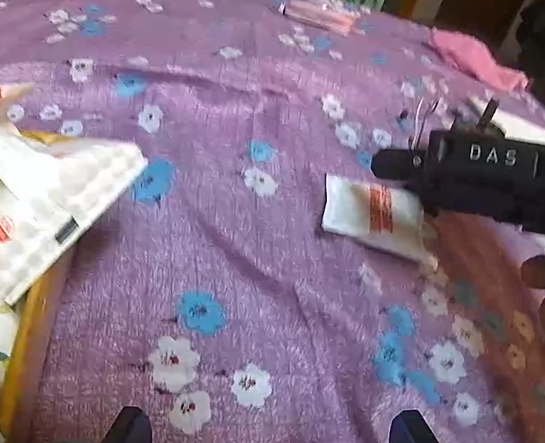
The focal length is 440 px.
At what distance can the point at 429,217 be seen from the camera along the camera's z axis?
29.8 centimetres

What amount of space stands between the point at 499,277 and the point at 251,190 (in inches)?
6.98

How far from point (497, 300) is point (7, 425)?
0.897 feet

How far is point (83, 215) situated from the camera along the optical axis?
0.478ft

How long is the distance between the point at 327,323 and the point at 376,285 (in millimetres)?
48

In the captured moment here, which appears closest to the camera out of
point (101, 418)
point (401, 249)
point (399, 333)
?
point (101, 418)

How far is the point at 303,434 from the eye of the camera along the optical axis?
0.538 ft

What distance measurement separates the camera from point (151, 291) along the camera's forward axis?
19.9 cm

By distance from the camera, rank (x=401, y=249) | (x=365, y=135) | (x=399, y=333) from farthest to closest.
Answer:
(x=365, y=135) → (x=401, y=249) → (x=399, y=333)

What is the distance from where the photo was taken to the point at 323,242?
24.8 cm

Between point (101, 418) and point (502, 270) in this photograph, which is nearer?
point (101, 418)

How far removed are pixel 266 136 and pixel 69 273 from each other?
17.1 centimetres

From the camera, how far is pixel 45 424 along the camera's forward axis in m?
0.139

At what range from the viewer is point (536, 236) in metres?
0.321

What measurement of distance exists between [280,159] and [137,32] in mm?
250

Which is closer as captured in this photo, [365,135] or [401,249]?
[401,249]

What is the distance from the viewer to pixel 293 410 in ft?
0.562

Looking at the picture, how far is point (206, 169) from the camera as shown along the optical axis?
269 millimetres

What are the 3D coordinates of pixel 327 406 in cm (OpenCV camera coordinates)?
(2.4, 7.9, 17.6)

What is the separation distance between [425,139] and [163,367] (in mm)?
321

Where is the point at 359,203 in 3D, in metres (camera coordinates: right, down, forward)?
(0.054, -0.012, 0.271)

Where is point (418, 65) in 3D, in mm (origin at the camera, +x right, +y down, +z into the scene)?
(198, -224, 560)
